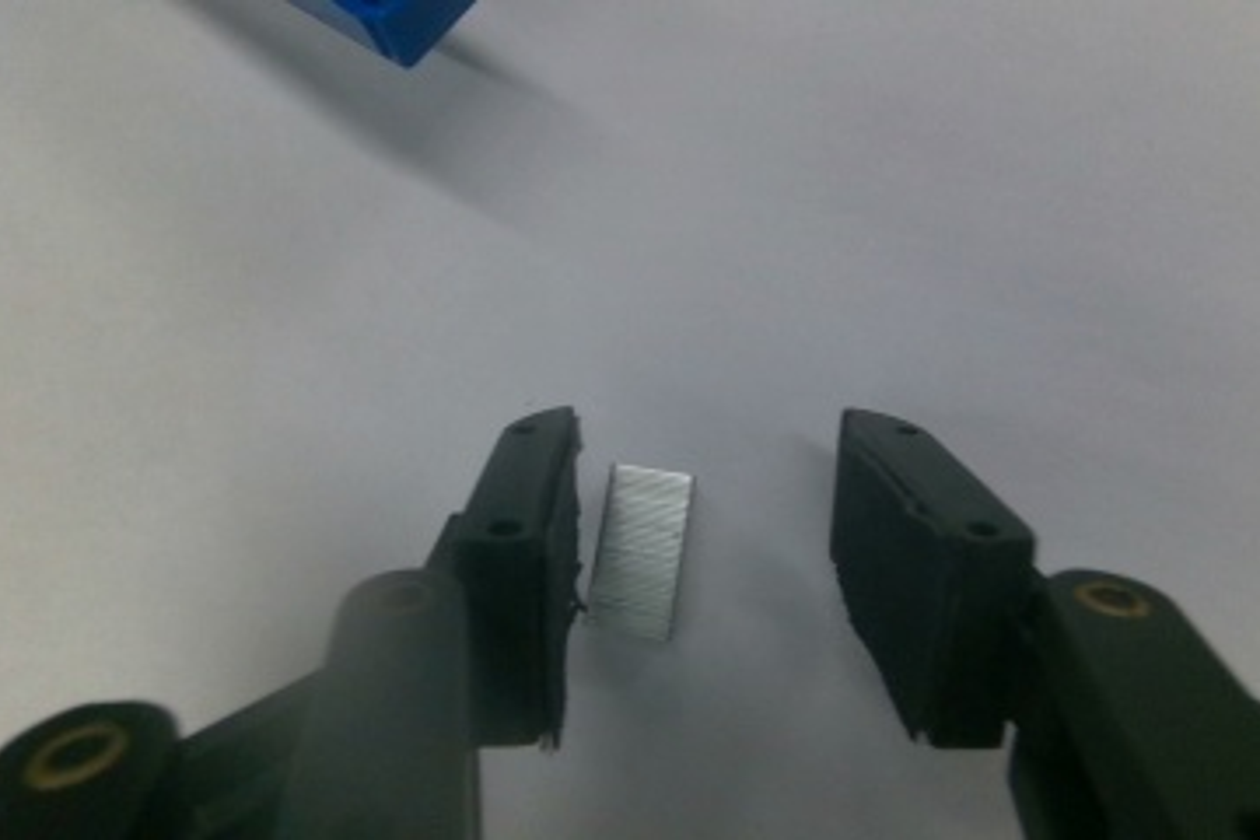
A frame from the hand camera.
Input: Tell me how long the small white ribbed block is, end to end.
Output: Around 2.4 cm
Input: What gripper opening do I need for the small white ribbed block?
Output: Around 1.2 cm
